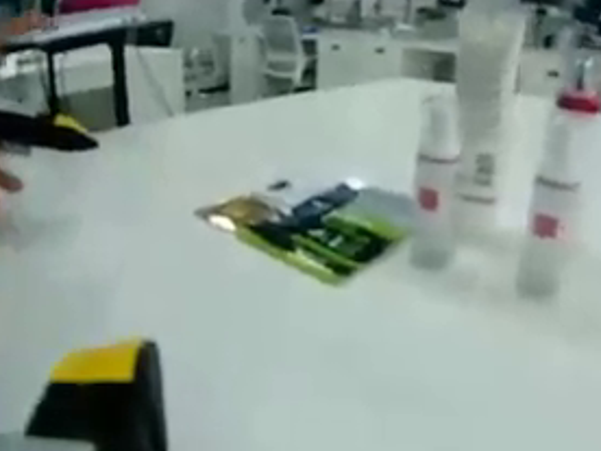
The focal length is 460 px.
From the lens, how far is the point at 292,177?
522 mm

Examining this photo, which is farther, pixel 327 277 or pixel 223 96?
pixel 223 96

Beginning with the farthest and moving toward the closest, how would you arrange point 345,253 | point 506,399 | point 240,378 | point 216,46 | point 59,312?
point 216,46 → point 345,253 → point 59,312 → point 240,378 → point 506,399

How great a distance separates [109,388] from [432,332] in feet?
0.789

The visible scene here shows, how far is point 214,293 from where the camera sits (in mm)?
342

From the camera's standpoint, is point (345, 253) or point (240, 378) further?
point (345, 253)

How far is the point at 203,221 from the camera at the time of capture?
431 millimetres

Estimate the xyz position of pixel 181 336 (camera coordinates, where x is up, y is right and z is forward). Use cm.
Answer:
(-7.6, -8.3, 30.1)

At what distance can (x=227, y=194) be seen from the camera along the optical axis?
1.586ft

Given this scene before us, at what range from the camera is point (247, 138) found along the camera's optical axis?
68.4 centimetres

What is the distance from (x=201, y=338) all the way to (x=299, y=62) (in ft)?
11.236

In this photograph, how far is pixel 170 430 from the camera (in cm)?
23.0

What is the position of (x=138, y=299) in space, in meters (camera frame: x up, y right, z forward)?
(-0.058, -0.125, 0.332)

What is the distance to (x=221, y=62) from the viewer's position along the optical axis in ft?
13.593

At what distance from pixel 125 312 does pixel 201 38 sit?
15.437 ft

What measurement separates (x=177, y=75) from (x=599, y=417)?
238.2 centimetres

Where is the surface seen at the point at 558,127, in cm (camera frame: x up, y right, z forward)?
(6.2, 16.6, 25.9)

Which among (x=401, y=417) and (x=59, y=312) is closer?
(x=401, y=417)

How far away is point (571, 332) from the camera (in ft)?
0.876

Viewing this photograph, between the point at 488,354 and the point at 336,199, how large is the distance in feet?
0.778

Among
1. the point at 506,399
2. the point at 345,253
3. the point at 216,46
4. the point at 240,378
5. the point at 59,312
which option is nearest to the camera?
the point at 506,399

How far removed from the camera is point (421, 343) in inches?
11.20

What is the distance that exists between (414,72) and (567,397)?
2.865 metres
